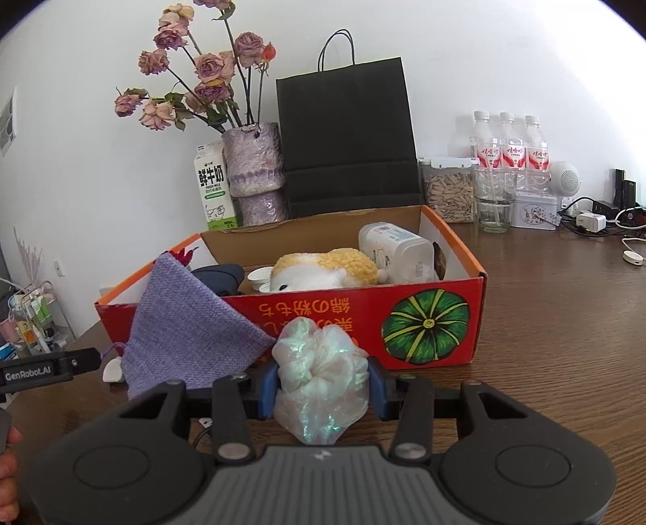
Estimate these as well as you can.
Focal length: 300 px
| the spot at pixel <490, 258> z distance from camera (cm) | 36.6 |
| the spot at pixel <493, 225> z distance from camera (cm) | 46.1 |
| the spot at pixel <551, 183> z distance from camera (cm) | 48.2 |
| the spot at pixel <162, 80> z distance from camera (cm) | 60.3 |
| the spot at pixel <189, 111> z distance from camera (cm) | 49.8 |
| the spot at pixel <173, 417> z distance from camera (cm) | 6.6 |
